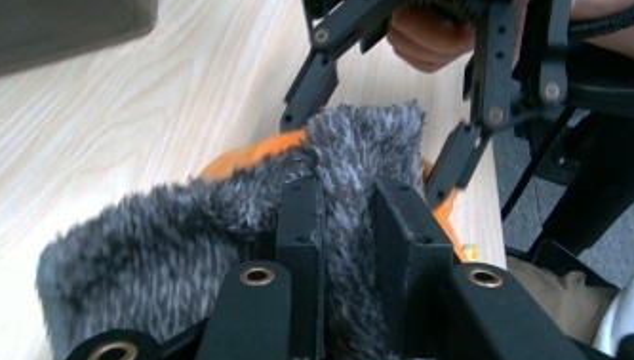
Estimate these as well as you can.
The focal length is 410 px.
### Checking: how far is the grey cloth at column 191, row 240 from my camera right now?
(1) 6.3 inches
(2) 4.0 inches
2

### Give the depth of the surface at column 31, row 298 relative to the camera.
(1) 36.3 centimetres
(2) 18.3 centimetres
2

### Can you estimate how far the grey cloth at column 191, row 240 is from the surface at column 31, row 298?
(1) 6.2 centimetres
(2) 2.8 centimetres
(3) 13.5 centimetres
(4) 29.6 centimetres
3

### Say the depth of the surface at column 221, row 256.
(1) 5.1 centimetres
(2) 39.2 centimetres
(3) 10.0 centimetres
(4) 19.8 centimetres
3

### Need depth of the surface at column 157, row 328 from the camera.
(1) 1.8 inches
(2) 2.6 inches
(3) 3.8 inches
3

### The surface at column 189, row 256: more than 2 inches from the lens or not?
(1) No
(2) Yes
2

